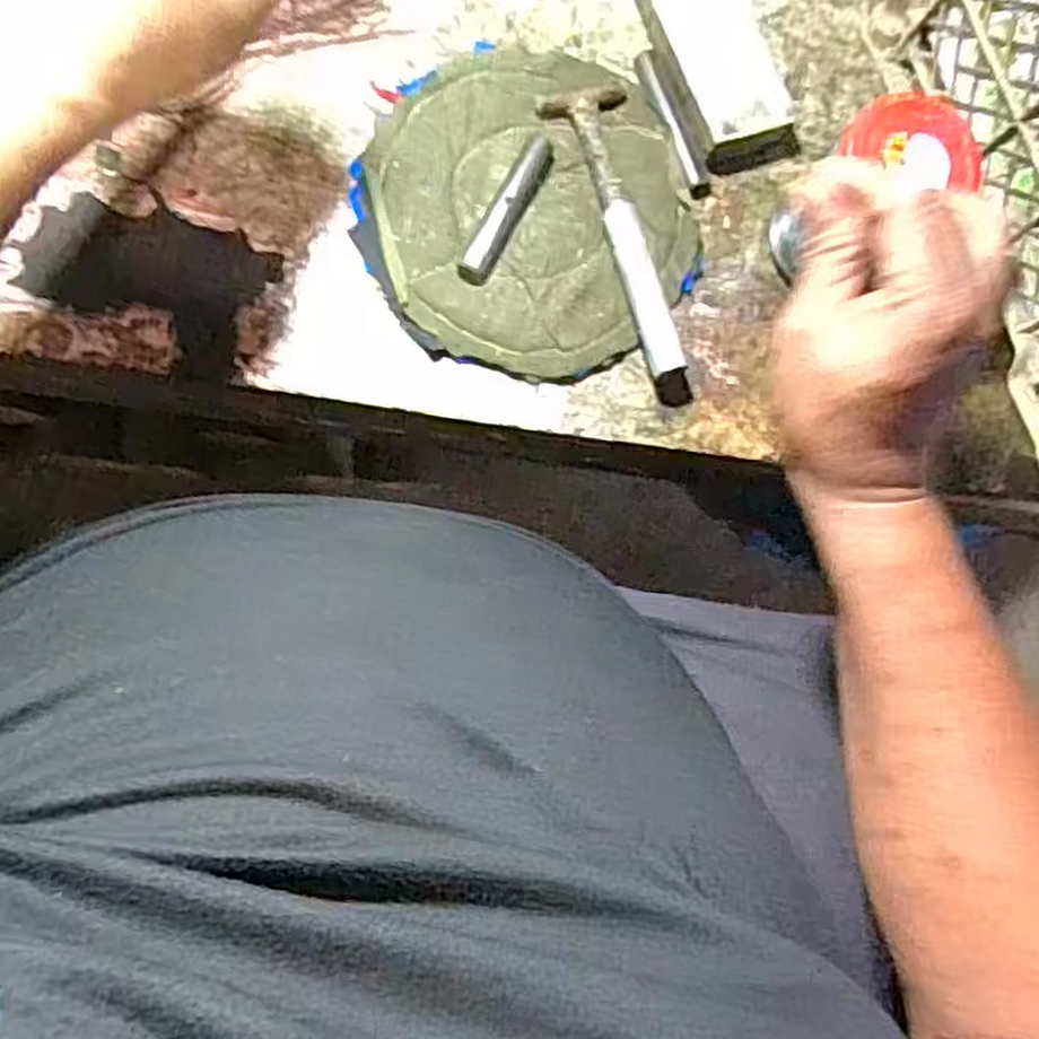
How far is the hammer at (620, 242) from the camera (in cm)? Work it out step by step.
Edge pixels: (594, 88), (667, 406)
Physical size parallel to the image plane ~ 17.0 cm
Size in pixels = sqrt((667 - 594)**2 + (406 - 88)**2) = 326 px
Focal length ~ 870 px
Distance = focal length * physical size / size in pixels = 870 * 17.0 / 326 = 45.4 cm
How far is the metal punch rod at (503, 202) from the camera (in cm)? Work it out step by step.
Edge pixels: (548, 138), (465, 281)
Physical size parallel to the image plane ~ 8.5 cm
Size in pixels = sqrt((548 - 465)**2 + (281 - 138)**2) = 165 px
Distance = focal length * physical size / size in pixels = 870 * 8.5 / 165 = 44.8 cm
